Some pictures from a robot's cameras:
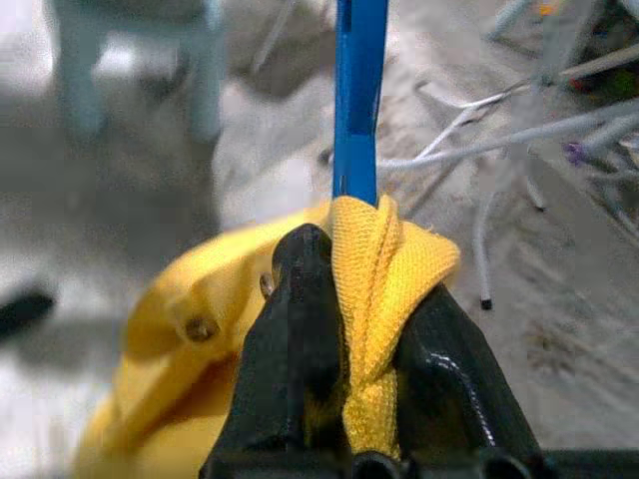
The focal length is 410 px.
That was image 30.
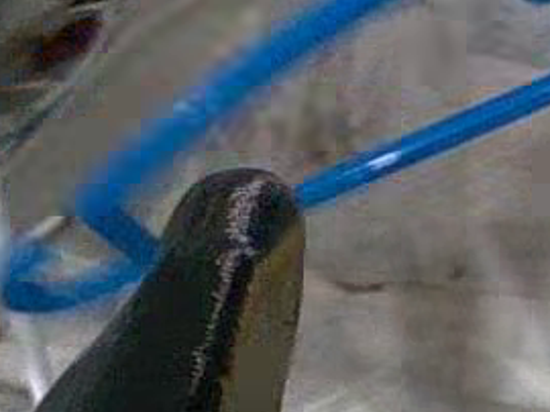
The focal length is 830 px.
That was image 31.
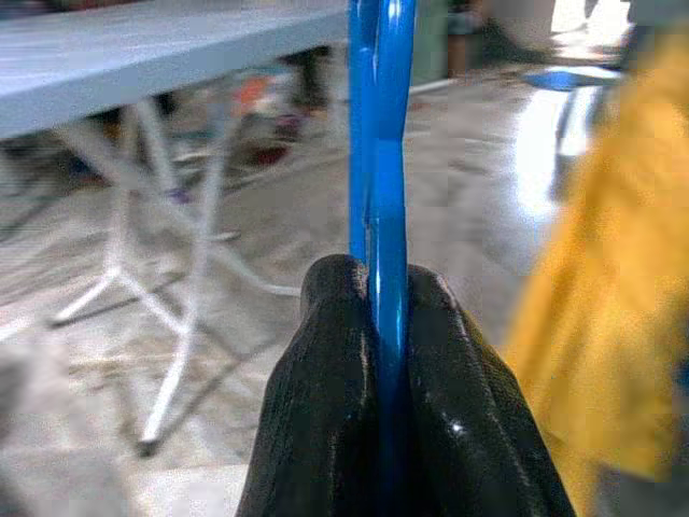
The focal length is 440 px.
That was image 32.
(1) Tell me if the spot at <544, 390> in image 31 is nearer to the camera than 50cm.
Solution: no
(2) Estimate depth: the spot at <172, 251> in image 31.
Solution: approx. 8.2cm
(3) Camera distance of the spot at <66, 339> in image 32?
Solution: approx. 109.4cm
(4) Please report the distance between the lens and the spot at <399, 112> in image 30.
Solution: approx. 123.1cm
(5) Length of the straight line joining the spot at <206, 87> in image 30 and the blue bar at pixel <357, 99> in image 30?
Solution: approx. 83.8cm
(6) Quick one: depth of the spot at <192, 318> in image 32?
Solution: approx. 88.7cm
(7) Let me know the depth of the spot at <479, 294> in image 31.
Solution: approx. 101.6cm
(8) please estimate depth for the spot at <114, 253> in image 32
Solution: approx. 109.8cm
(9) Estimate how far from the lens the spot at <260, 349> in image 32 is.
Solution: approx. 104.6cm
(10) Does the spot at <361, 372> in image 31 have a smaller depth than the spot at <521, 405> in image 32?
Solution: no
